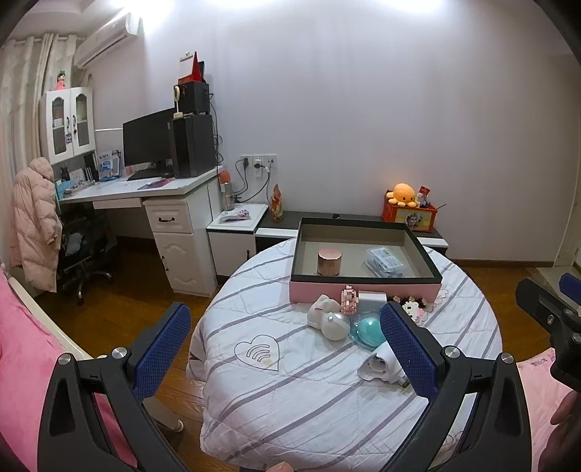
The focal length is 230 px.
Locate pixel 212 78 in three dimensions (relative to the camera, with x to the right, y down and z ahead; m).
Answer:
(-0.521, -1.075, 1.218)

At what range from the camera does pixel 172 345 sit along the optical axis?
0.08m

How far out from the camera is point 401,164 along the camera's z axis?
1351 mm

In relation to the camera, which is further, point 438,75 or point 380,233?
point 438,75

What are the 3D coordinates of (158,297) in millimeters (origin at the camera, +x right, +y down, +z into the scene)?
(-902, 422, 1347)

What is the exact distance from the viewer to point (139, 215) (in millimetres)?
1824

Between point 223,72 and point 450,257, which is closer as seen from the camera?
point 223,72

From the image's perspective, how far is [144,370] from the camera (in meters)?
0.06

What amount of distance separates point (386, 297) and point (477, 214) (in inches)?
67.76

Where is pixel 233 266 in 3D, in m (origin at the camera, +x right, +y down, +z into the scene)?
(-0.360, 0.190, 1.409)

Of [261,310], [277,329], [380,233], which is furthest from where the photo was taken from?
[380,233]

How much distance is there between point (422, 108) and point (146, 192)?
1.77 meters

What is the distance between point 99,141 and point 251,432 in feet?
8.26

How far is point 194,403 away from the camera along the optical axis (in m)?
0.73

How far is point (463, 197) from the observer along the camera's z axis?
4.473 feet

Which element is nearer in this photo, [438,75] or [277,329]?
[277,329]

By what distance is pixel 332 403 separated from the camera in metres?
0.22

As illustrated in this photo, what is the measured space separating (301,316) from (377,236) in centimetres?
31.9

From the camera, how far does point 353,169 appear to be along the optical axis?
1.42 m

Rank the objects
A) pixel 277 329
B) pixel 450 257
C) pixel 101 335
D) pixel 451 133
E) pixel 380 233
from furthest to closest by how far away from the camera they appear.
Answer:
pixel 450 257
pixel 451 133
pixel 101 335
pixel 380 233
pixel 277 329

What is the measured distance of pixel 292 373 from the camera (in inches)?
10.46

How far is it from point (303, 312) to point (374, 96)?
1.39 meters

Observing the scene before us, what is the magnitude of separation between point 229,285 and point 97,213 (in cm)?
194.6
